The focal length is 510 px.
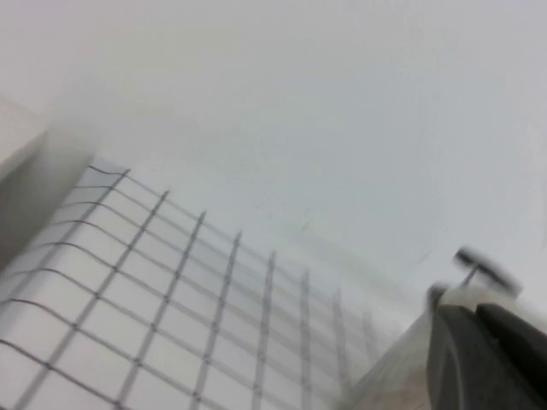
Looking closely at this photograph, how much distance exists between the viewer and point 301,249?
64.6 cm

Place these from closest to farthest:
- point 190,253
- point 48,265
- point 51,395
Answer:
point 51,395, point 48,265, point 190,253

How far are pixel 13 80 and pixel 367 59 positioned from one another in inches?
14.80

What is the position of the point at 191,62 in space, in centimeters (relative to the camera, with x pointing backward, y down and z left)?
(-54.7, -15.8, 8.3)

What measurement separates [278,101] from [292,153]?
6.3 centimetres

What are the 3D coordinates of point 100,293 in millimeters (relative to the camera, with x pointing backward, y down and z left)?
(-399, 63, 131)

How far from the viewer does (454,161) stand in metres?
0.599

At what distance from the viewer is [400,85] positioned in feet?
1.838

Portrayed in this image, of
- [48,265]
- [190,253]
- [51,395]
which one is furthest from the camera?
[190,253]

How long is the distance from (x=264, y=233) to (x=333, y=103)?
0.585 ft

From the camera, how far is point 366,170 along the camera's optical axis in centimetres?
60.3

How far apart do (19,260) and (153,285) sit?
106 millimetres

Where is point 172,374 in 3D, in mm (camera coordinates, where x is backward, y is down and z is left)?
(-377, 118, 71)

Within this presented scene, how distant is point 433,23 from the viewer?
1.744ft

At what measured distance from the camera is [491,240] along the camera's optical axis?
645 mm

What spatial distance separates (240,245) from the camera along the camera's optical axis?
60.7cm

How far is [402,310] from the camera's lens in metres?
0.689

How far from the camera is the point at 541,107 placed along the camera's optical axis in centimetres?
56.6

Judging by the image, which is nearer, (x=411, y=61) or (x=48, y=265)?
(x=48, y=265)

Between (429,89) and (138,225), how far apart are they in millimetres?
340

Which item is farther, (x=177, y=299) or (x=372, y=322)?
(x=372, y=322)

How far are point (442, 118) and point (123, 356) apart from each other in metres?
0.417

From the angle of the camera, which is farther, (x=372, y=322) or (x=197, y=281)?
(x=372, y=322)
